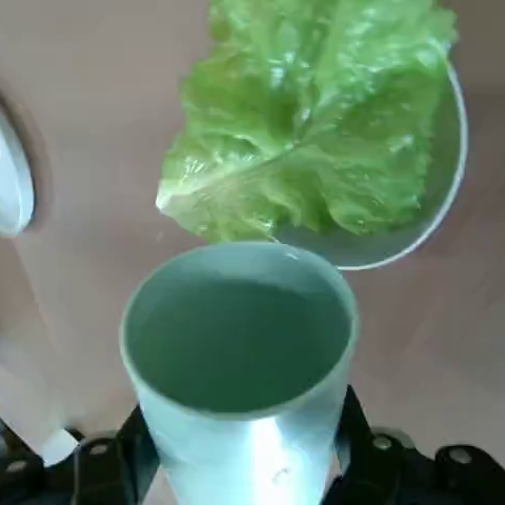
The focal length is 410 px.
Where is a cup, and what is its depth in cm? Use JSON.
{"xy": [238, 331], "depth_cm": 15.8}
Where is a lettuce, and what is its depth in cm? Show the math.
Position in the image: (310, 102)
Edges: (186, 120), (431, 120)
Size in the image = 431 - 186 = 245 px
True size ≈ 10.4 cm
Distance from the camera = focal length × true size / size in the image = 410 × 10.4 / 245 = 17.4 cm
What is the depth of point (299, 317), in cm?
14.8
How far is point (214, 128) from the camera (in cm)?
18.3
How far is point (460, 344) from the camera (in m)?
0.23
